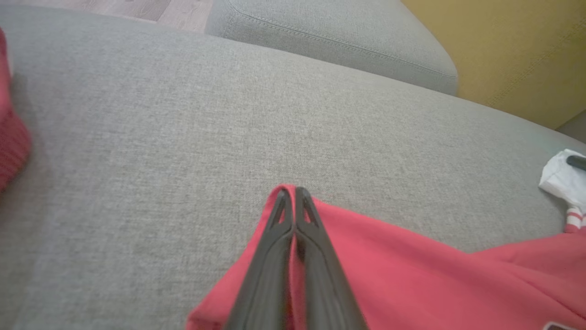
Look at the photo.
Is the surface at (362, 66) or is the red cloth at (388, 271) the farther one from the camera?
The surface at (362, 66).
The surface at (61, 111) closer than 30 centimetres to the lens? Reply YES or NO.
YES.
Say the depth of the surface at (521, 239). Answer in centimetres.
Around 14.8 centimetres.
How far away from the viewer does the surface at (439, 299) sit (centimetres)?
Around 10.0 centimetres.
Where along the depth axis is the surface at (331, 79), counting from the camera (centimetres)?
Around 21.6 centimetres.
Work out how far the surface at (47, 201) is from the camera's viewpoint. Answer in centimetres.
Around 8.8 centimetres.
